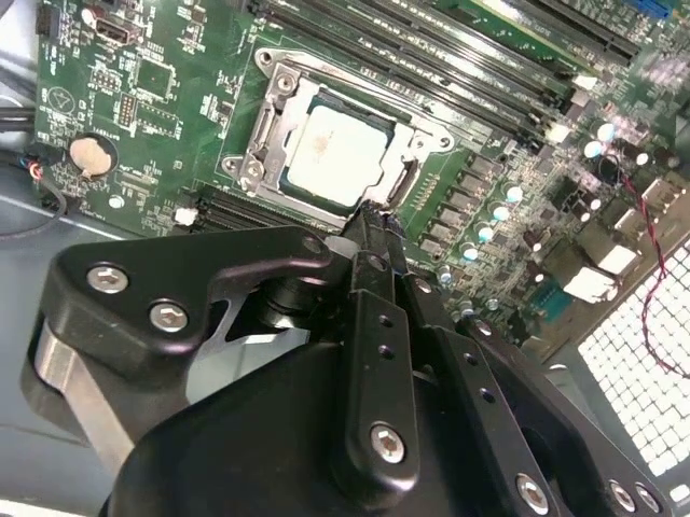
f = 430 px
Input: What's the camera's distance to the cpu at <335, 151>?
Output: 208 mm.
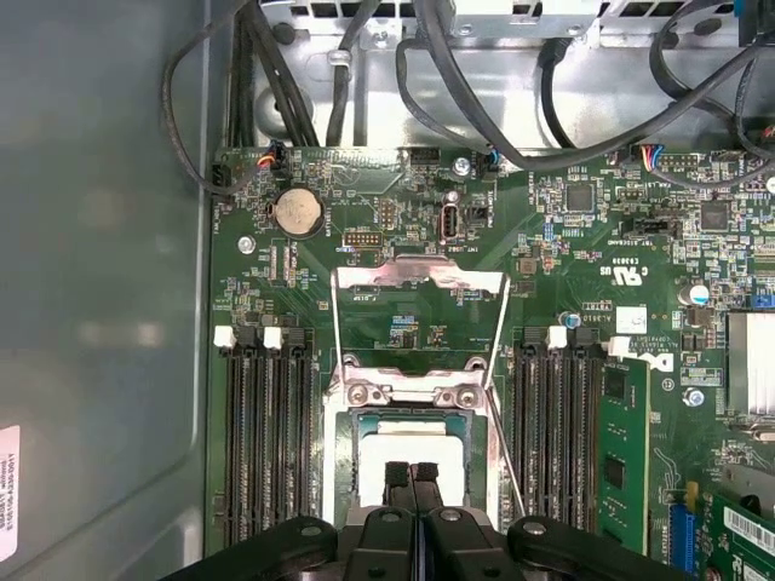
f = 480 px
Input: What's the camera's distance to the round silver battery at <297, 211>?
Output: 208 mm.
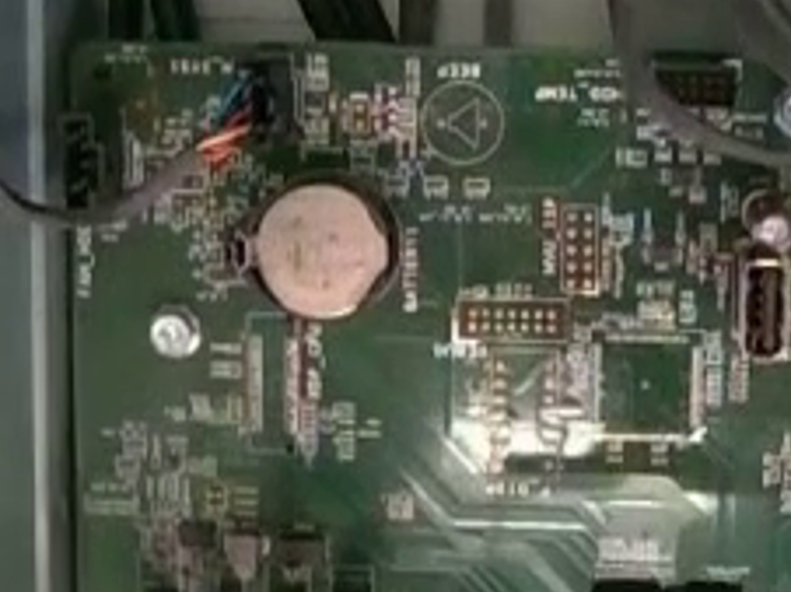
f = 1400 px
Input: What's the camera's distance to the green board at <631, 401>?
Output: 211 mm.
